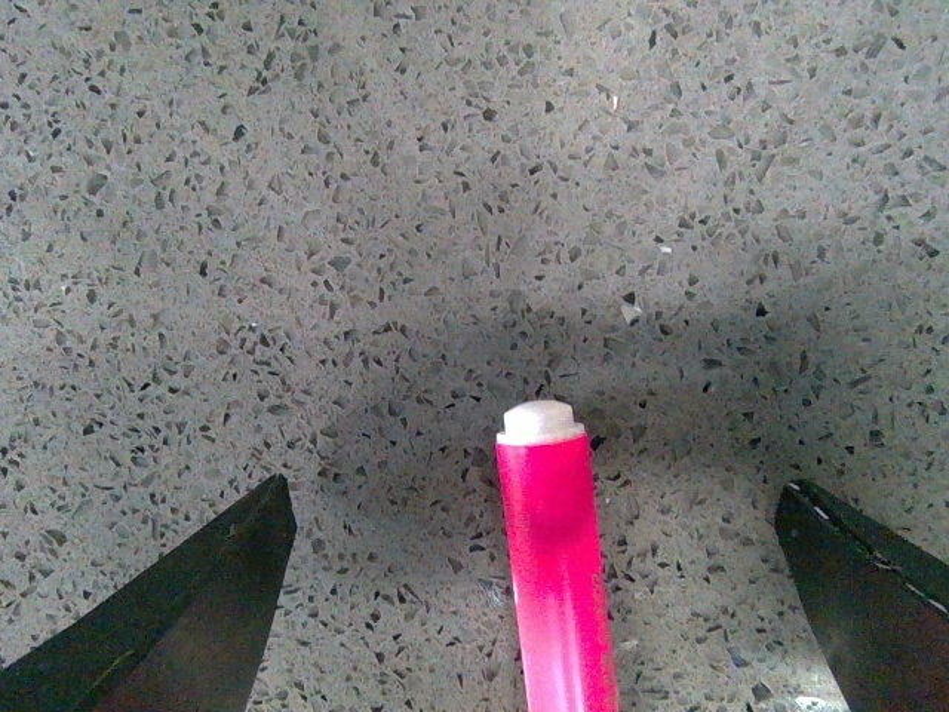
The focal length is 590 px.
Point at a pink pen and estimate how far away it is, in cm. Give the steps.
Pixel: (556, 579)
Opposite edges: (511, 563), (601, 553)
Apparent span = sqrt((601 - 511)^2 + (563 - 553)^2) = 91 px
Real span ≈ 1.5 cm
Depth = focal length * real span / apparent span = 590 * 1.5 / 91 = 9.7 cm
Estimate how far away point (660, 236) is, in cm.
10.4
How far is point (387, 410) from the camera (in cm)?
10.9
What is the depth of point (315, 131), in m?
0.111
